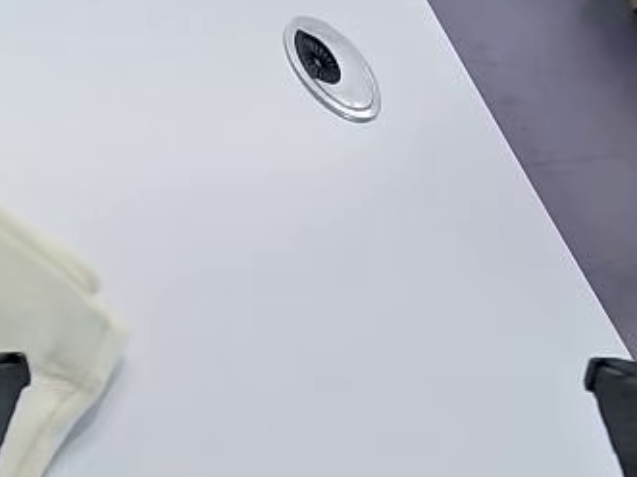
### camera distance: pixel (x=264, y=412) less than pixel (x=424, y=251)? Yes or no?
Yes.

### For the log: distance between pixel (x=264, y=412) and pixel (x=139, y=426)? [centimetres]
Approximately 4.1 cm.

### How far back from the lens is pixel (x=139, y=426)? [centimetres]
Approximately 14.9 cm.

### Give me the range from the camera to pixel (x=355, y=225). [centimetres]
Approximately 25.5 cm.

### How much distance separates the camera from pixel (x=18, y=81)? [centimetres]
Approximately 18.8 cm.

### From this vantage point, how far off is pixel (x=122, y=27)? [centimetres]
Approximately 22.9 cm.

